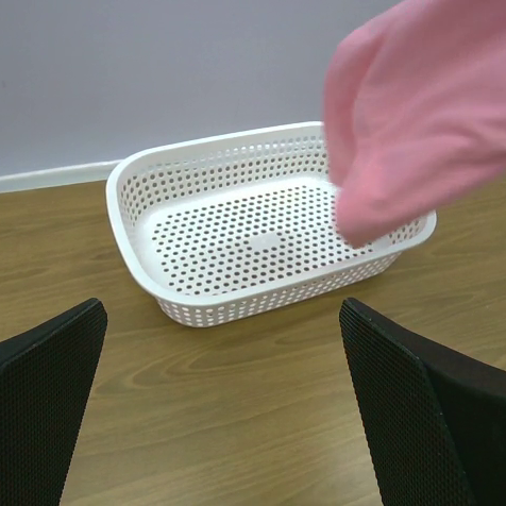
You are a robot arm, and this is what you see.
Measured at the fingertips, my distance to the white perforated plastic basket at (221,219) is 41.8 centimetres.
The side-to-side move that centers the gripper on the sleeve is 12.4 centimetres right.
From where the picture was taken, the sleeve is about 22.6 centimetres away.
